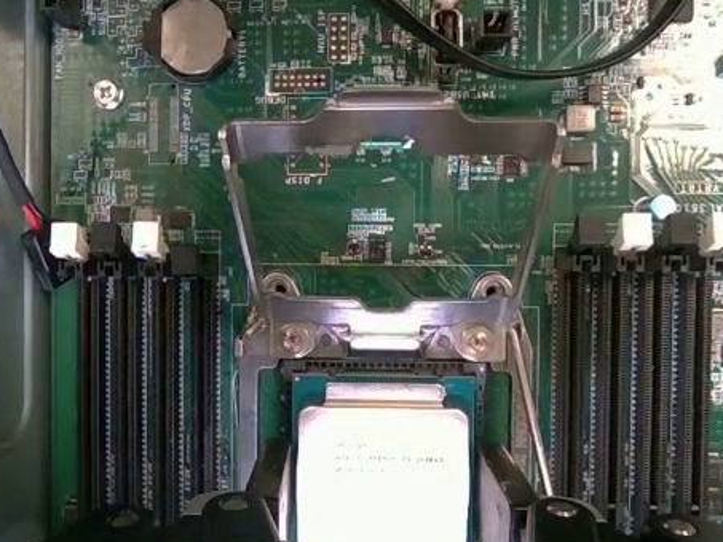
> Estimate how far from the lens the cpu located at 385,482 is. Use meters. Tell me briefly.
From the lens, the cpu located at 385,482 is about 0.145m away.
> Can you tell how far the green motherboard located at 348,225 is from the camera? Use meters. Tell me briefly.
In camera coordinates, the green motherboard located at 348,225 has a depth of 0.165m.
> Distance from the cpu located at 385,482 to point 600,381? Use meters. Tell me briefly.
The distance of point 600,381 from the cpu located at 385,482 is about 0.061m.
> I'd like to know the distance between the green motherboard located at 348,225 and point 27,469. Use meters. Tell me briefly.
A straight line from the green motherboard located at 348,225 to point 27,469 would be 0.106m long.
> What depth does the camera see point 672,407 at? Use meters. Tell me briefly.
Point 672,407 has a depth from the camera of 0.160m.
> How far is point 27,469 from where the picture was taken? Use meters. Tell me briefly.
Relative to the camera, point 27,469 sits at a depth of 0.159m.
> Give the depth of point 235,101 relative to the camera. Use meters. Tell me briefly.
Point 235,101 lies at roughly 0.166m from the camera.
